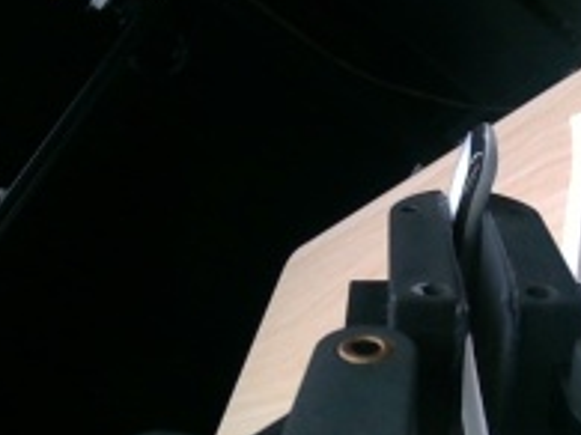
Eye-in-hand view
the surface at column 534, row 49 depth estimate ... 1.6 m.
the surface at column 397, row 7 depth estimate ... 1.5 m.
the surface at column 436, row 72 depth estimate ... 1.6 m.
the surface at column 201, row 236 depth estimate ... 1.5 m.
the surface at column 356, row 52 depth estimate ... 1.6 m.
real distance the surface at column 376, row 335 to the surface at column 397, row 7 ... 1.6 m.
distance from the surface at column 356, row 52 to the surface at column 406, row 278 ... 1.6 m.
